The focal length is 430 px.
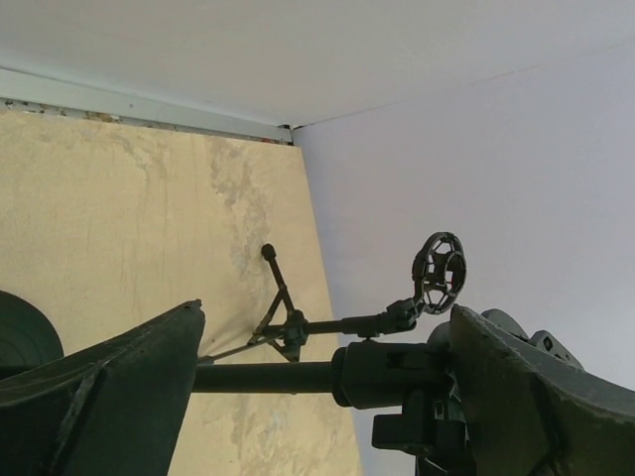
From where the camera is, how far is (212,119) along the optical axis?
0.519 metres

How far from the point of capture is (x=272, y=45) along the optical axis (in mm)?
352

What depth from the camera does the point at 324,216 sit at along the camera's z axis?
29.31 inches

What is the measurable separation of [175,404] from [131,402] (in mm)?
28

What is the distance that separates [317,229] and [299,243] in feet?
0.337

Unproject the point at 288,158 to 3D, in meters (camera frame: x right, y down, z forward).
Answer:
(-0.044, -0.123, 0.665)

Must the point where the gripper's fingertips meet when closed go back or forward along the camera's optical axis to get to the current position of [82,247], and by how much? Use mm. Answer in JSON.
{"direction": "forward", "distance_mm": 190}

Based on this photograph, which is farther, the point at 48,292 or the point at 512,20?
the point at 512,20

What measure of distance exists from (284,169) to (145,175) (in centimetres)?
26.9

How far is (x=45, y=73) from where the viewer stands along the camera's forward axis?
13.02 inches

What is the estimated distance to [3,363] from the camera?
26.2 centimetres

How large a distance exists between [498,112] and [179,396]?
2.033ft

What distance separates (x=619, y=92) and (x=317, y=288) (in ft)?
1.694

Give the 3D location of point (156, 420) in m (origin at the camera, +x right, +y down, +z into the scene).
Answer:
(-0.040, 0.046, 0.110)

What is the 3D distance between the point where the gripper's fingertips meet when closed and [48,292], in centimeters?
25.0

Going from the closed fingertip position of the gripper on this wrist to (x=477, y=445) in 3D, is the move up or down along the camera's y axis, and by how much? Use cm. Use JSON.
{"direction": "down", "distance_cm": 3.0}

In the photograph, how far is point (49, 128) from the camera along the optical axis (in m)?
0.329

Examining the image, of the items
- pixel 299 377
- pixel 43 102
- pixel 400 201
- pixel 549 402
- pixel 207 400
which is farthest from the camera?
pixel 400 201

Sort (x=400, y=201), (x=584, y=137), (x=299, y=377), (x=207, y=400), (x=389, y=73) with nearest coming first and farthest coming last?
1. (x=299, y=377)
2. (x=207, y=400)
3. (x=389, y=73)
4. (x=584, y=137)
5. (x=400, y=201)

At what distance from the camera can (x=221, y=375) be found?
0.177m

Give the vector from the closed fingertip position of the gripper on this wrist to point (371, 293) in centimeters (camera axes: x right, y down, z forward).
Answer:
(9.0, 6.9, 57.9)

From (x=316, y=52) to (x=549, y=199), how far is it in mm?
414

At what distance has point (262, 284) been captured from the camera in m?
0.551

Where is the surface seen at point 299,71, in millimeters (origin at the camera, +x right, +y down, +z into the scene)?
(-18, -168, 435)

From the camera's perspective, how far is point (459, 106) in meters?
0.633

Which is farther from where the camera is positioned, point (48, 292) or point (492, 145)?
point (492, 145)
